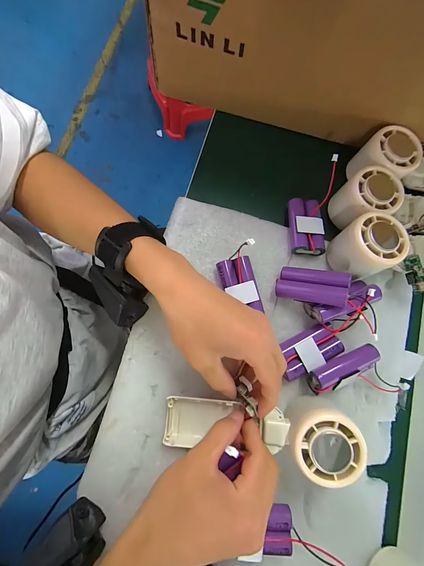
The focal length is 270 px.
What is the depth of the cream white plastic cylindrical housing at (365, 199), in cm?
29.7
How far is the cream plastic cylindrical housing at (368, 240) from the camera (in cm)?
28.1
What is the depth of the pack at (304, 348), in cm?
27.0
